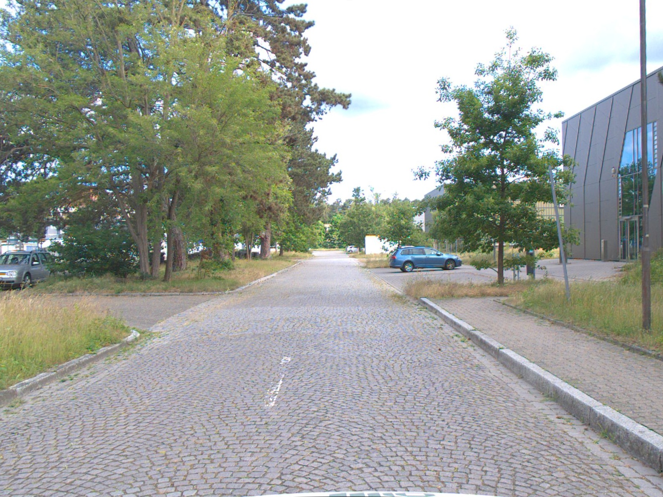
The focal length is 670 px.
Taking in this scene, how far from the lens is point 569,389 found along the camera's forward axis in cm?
688

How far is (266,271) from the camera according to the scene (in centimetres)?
4021

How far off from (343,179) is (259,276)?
33851 millimetres

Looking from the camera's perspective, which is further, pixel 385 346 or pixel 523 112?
pixel 523 112

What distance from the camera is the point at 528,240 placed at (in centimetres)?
2001

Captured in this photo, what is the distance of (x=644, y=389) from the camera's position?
6.63m

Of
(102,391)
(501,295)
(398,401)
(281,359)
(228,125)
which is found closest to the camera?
(398,401)

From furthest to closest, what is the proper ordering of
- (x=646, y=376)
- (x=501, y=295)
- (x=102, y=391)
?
(x=501, y=295) → (x=102, y=391) → (x=646, y=376)

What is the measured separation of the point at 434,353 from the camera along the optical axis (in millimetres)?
9990

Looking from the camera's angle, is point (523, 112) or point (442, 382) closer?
point (442, 382)

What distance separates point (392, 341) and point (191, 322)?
5757 millimetres

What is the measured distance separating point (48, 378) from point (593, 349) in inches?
282

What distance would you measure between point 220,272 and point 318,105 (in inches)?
417

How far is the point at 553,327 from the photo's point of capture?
11.5 meters

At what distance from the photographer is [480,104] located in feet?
65.5

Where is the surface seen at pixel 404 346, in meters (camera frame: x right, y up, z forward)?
(1.16, -1.49, 10.67)

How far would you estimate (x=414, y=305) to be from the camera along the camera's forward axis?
59.0 ft

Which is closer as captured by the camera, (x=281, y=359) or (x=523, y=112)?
(x=281, y=359)

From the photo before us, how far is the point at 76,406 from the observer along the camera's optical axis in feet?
23.2

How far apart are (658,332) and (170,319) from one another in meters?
10.9

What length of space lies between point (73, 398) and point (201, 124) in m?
14.9

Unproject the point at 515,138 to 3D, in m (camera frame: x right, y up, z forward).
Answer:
(5.69, 3.24, 20.49)

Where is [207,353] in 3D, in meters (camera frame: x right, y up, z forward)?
(-1.89, -1.51, 10.23)
